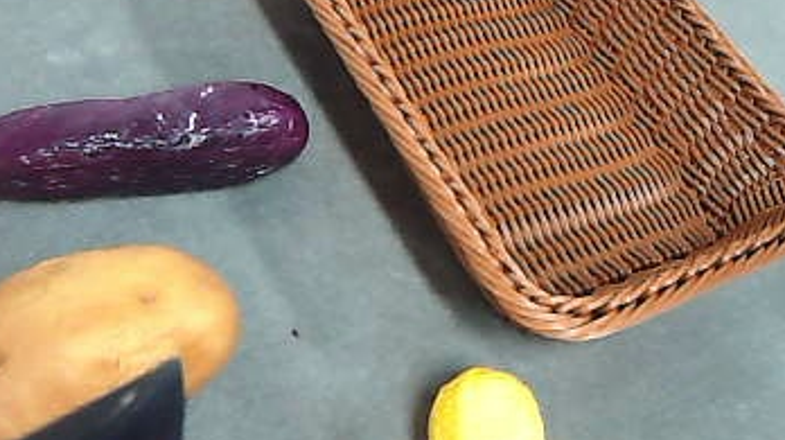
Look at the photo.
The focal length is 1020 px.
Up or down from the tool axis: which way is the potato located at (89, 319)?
To aim directly at the potato located at (89, 319), the end effector must shift, in its own frame, down.
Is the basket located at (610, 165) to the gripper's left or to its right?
Looks like right.
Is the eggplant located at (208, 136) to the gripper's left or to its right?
Looks like left.
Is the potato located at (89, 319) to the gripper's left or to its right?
Looks like left.
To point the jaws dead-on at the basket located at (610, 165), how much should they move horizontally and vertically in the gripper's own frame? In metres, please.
The in-plane displacement from the gripper axis to the basket located at (610, 165) amounts to 0.039 m right and 0.101 m down.
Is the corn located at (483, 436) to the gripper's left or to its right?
Looks like left.
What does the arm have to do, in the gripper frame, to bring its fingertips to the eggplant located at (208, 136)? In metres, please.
The gripper should go 0.132 m left, 0.056 m down and 0.283 m forward.
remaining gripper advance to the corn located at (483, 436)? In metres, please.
0.197 m forward.
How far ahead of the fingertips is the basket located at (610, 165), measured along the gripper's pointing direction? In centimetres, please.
It's 37.4 cm.
